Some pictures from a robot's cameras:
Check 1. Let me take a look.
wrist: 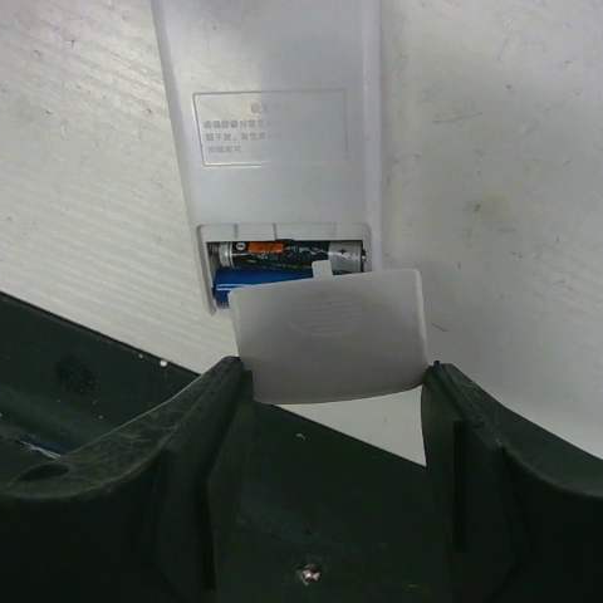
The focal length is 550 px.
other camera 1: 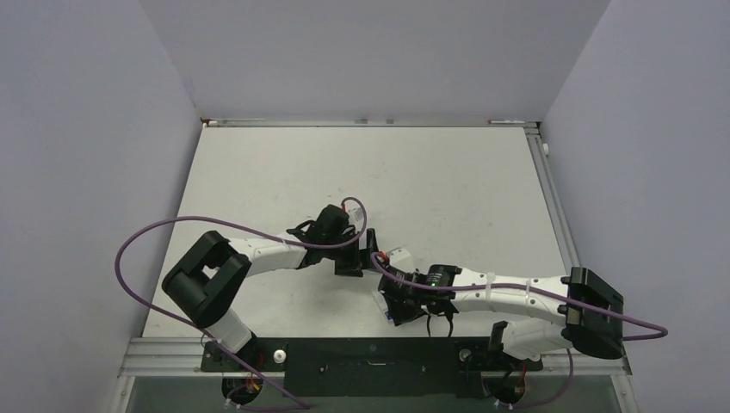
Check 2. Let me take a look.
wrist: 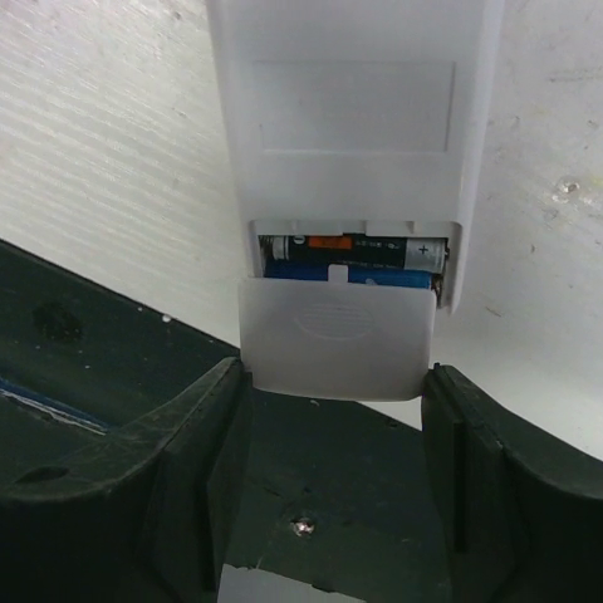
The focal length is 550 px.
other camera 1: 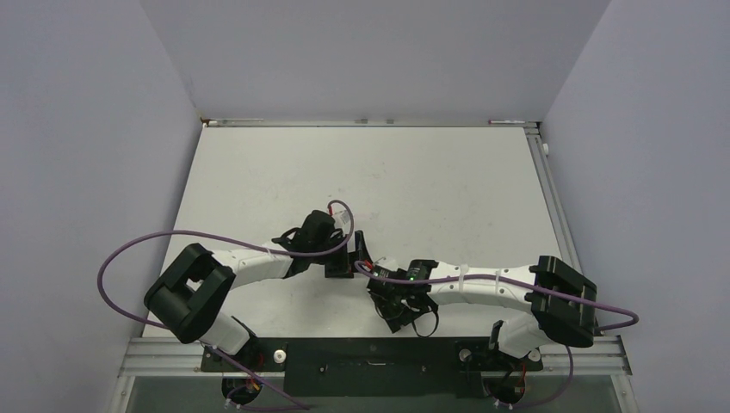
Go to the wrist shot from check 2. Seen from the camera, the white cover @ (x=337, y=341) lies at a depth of 137 millimetres.
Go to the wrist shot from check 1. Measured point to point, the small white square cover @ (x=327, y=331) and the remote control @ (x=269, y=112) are 56 millimetres apart.
